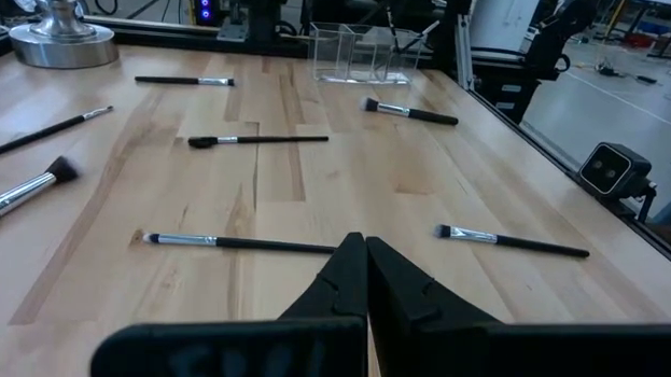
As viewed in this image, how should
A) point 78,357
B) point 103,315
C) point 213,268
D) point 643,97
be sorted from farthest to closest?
1. point 643,97
2. point 213,268
3. point 103,315
4. point 78,357

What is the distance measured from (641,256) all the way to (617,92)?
4552 millimetres

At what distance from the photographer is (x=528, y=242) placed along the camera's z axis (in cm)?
30.8

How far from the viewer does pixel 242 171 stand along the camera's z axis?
1.115ft

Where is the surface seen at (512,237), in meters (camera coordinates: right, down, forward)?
(0.159, 0.044, 0.311)

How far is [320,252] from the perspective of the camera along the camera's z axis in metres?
0.27

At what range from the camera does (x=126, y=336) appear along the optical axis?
35mm

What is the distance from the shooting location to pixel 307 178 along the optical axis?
34.5cm

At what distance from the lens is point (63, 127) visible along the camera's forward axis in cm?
35.4

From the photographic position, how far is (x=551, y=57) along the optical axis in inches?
29.97

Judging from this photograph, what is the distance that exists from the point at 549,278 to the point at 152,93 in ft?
1.62

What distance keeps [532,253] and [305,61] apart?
20.86 inches

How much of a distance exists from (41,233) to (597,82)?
16.703ft

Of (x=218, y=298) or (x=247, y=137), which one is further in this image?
(x=247, y=137)

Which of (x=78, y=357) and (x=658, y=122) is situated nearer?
(x=78, y=357)

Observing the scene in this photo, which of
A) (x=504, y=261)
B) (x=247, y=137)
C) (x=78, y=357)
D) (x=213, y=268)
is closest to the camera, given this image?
(x=78, y=357)

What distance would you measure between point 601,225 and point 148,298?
1.351ft

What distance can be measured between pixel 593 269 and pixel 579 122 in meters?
3.39

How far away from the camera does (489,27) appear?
413.1cm

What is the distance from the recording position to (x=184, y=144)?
364 millimetres

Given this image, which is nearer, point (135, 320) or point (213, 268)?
point (135, 320)

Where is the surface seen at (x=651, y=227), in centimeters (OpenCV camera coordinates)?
(32.1, 4.0, 34.9)

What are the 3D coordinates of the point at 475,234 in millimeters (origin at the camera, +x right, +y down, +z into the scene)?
(125, 41, 309)
